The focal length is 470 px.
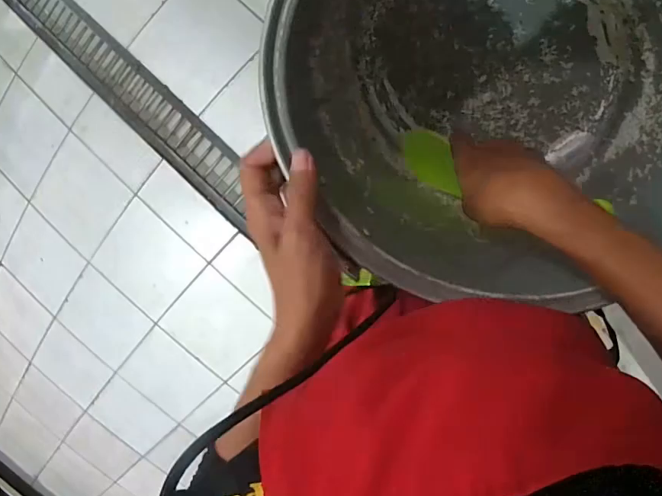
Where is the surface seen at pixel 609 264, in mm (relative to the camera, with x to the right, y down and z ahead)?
(177, 7, 261)

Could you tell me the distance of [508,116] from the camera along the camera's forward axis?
0.52m

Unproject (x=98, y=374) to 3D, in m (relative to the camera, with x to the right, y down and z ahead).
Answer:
(-0.872, 0.449, 1.546)

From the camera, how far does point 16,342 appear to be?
5.005ft

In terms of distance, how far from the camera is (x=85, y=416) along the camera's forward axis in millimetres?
1615

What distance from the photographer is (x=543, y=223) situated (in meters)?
0.28

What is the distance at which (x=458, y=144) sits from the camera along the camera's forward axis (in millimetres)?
380

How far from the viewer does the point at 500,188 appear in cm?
30.5

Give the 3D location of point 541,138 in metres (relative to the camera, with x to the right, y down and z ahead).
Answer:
(0.252, -0.138, 0.518)

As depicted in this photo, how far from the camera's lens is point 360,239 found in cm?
33.9

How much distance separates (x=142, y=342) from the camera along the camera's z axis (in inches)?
57.53

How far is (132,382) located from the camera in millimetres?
1533
